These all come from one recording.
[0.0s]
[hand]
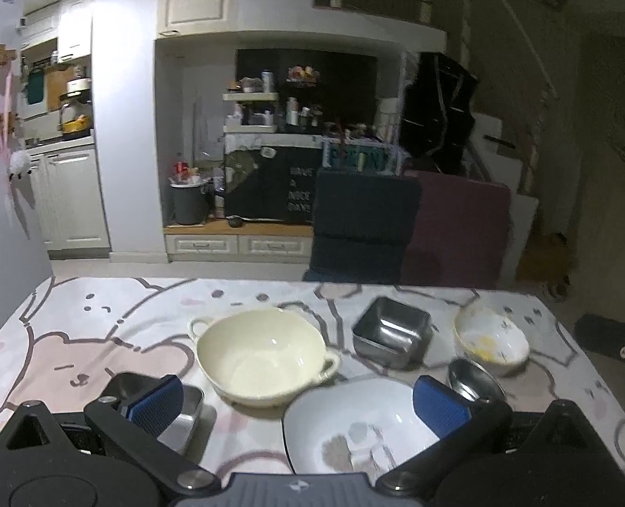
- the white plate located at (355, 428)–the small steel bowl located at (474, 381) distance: 20.0 centimetres
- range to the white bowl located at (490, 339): 58.1 centimetres
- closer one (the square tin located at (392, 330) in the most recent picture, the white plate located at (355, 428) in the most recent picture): the white plate
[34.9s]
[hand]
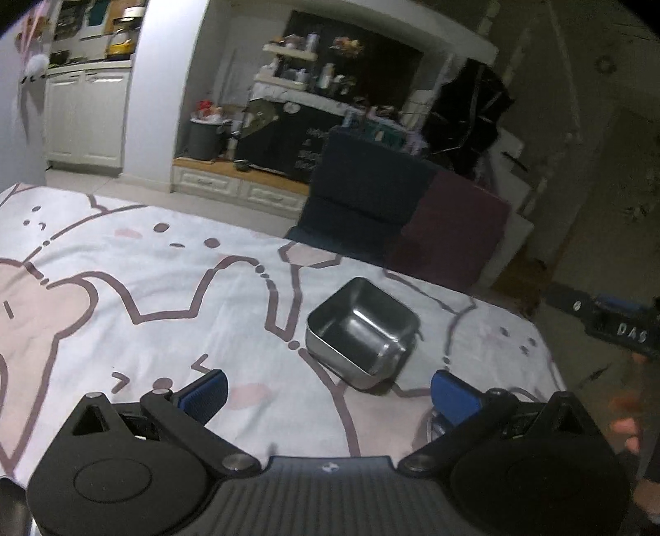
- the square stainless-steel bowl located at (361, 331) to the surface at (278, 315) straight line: 10.9 centimetres
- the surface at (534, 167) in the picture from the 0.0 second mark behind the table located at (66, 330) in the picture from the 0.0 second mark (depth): 160.0 centimetres
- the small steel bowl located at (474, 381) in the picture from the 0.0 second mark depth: 45.8 centimetres
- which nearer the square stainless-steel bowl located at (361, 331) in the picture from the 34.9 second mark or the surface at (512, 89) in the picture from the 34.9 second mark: the square stainless-steel bowl located at (361, 331) in the picture from the 34.9 second mark
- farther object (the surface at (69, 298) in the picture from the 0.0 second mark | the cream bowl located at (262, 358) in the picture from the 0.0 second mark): the surface at (69, 298) in the picture from the 0.0 second mark
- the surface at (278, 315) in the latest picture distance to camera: 37.1 centimetres
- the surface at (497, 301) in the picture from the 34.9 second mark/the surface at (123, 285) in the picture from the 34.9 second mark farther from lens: the surface at (497, 301) in the picture from the 34.9 second mark
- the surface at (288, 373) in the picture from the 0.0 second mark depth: 48.7 centimetres
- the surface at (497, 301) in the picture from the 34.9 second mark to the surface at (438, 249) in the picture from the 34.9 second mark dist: 84.0 centimetres
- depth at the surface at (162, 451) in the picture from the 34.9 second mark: 5.8 centimetres
